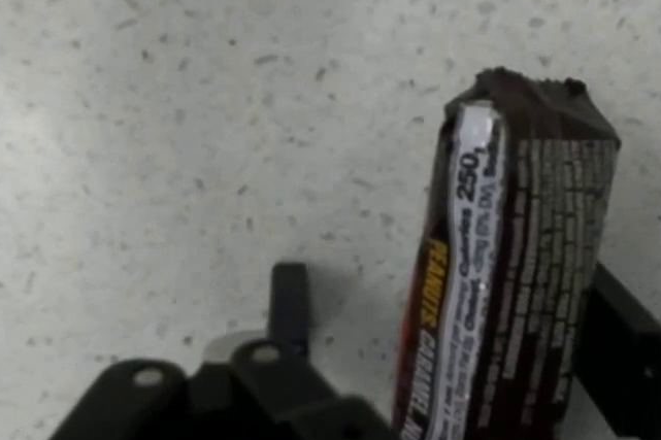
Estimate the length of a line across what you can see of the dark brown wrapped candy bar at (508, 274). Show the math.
Actual span ≈ 3.3 cm
Edge pixels: (416, 257), (587, 290)
Apparent span = sqrt((587 - 416)^2 + (290 - 257)^2) = 174 px
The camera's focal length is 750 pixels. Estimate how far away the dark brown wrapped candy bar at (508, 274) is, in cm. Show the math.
Depth = focal length * actual span / apparent span = 750 * 3.3 / 174 = 14.2 cm
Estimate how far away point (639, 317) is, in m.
0.134
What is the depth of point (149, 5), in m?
0.145
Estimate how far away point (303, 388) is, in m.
0.110
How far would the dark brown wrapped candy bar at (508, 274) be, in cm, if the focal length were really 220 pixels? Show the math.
Depth = focal length * actual span / apparent span = 220 * 3.3 / 174 = 4.2 cm
